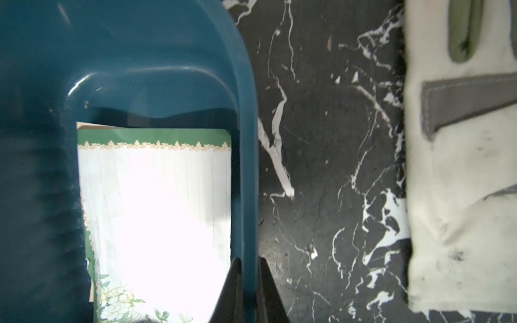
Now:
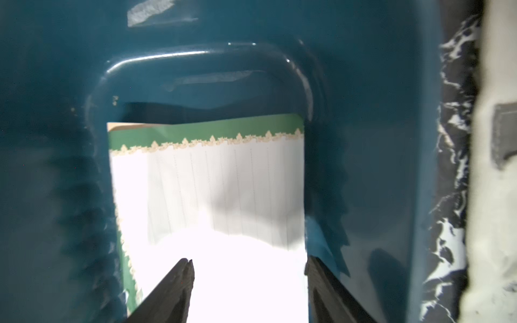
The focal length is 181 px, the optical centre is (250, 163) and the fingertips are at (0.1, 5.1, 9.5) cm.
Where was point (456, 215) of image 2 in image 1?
[398, 185]
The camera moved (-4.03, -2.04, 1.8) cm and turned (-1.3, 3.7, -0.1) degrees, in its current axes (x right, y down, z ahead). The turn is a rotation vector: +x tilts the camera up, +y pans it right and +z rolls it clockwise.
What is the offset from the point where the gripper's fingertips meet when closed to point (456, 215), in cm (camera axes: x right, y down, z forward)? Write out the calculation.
Same point in image 1: (398, 185)
Lens distortion: small
Without the rotation = (398, 185) rotated by (1.3, -3.7, 0.1) degrees = (379, 180)
Parallax in x = 379 − 456 = -77 px
Pixels from centre = 379 − 250 = 129 px
Depth = (focal length × move right − pixels from centre × move ahead) / parallax = (181 × (-4.03) − 129 × 1.8) / (-77) = (-729.43 − 232.2) / (-77) = -961.63 / (-77) = 12.5 cm
Right of the camera ≈ 14.3 cm
Down from the camera ≈ 3.3 cm
From the fingertips = (right, down, depth) − fingertips = (14.3, 3.3, 12.5) − (0.1, 5.1, 9.5) = (14.2, -1.8, 3.0) cm
Would the fingertips close on that exact spot? no
